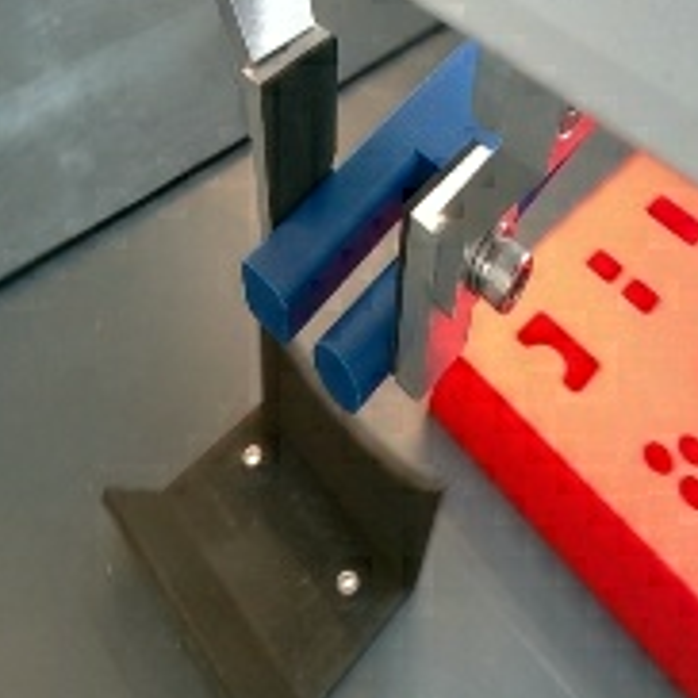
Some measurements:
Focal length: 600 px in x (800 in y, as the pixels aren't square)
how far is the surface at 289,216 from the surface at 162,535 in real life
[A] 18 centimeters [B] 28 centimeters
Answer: A
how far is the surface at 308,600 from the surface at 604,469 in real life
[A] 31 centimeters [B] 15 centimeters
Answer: B
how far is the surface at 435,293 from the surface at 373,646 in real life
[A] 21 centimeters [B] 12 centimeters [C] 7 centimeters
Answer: A
